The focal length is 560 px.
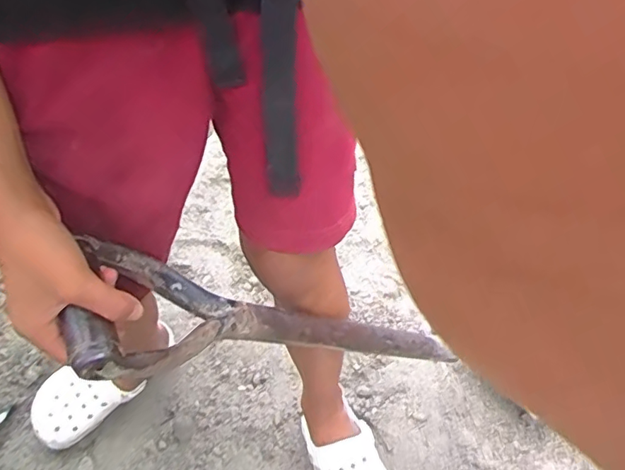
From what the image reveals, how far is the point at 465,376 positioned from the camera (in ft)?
3.158

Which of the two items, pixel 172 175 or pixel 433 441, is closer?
pixel 172 175

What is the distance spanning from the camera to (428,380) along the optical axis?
0.939 m

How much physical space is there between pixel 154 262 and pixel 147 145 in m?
0.103

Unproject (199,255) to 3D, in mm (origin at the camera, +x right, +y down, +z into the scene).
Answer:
(-225, 40, 1099)

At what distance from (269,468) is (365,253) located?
1.576 ft

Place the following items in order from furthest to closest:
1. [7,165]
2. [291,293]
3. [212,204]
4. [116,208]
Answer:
[212,204], [291,293], [116,208], [7,165]

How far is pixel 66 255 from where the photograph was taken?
13.88 inches

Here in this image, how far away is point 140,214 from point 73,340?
11.0cm

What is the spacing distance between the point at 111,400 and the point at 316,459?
341mm

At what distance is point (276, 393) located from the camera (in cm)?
94.9

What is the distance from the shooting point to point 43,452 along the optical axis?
0.884 meters

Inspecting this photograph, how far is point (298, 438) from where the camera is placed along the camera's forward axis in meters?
0.894

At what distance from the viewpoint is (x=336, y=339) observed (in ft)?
1.891

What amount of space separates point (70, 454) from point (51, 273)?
642 millimetres

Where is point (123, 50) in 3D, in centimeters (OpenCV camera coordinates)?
(-13.8, -13.4, 40.4)

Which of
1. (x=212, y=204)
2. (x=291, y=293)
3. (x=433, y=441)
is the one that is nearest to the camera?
(x=291, y=293)

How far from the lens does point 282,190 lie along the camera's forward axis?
43.0 centimetres

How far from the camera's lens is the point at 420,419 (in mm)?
886

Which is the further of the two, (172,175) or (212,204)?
(212,204)

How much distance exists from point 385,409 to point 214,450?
282 millimetres

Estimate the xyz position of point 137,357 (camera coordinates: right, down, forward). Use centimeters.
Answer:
(-11.7, 8.1, 37.0)
